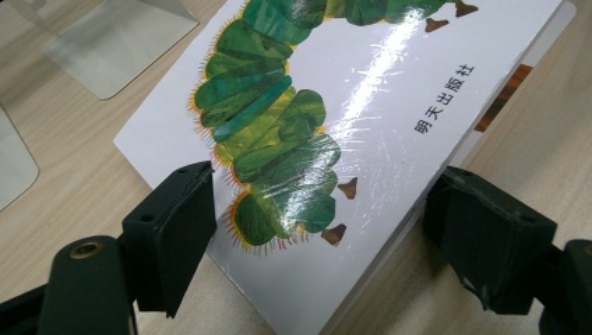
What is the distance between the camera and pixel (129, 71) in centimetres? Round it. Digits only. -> 20
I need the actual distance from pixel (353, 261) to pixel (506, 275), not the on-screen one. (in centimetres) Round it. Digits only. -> 3
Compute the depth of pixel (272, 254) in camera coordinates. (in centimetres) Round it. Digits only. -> 8
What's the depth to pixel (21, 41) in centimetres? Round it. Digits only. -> 28
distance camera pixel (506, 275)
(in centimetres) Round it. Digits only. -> 6
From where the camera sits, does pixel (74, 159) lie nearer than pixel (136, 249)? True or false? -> False.
